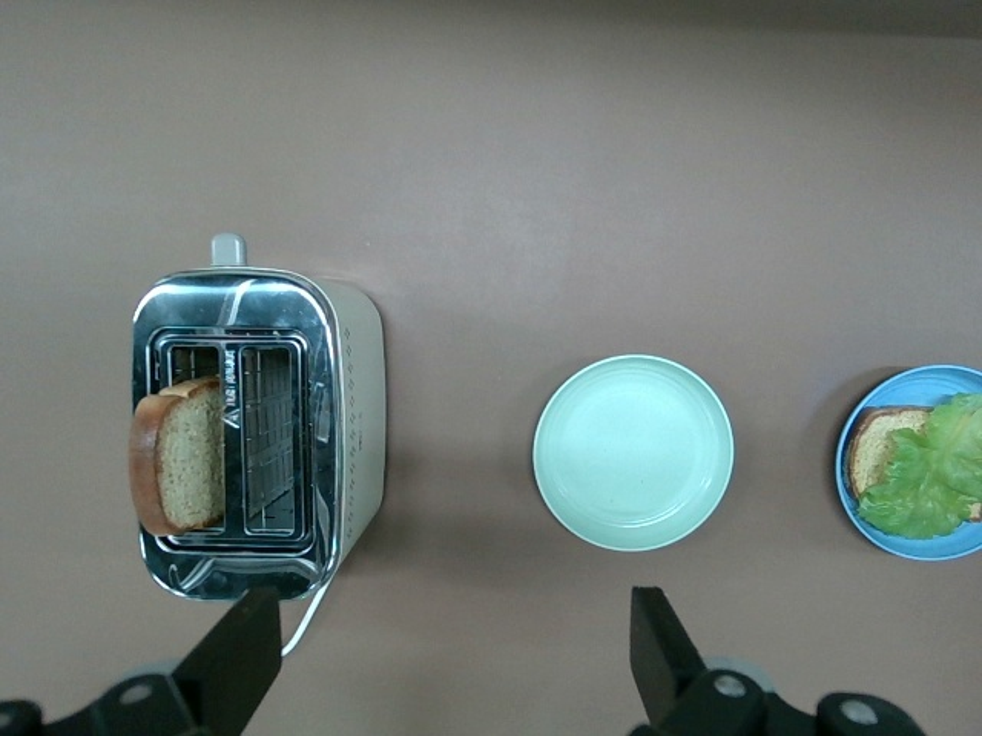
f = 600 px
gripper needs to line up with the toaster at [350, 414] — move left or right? left
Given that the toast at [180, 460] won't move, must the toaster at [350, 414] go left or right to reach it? left
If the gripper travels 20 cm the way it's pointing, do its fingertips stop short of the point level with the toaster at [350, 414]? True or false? True.
